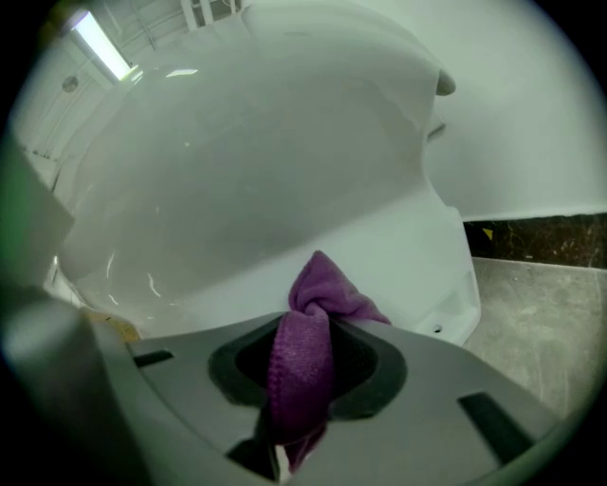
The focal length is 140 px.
Operator: Depth to point <218, 352>, please.
Robot: Approximately 4.7 cm.
Operator: Depth to the cloth at <305, 351>, please.
Robot: Approximately 7.3 cm.
Operator: Depth to point <283, 318>, please.
Robot: Approximately 8.8 cm.
Operator: Depth to point <285, 348>, please.
Robot: Approximately 7.1 cm.
Operator: Depth to point <248, 327>, please.
Robot: Approximately 7.2 cm.
Operator: Depth to point <327, 347>, please.
Robot: Approximately 8.1 cm.
Operator: What's the depth of point <249, 333> in this frame?
Robot: About 6.6 cm.
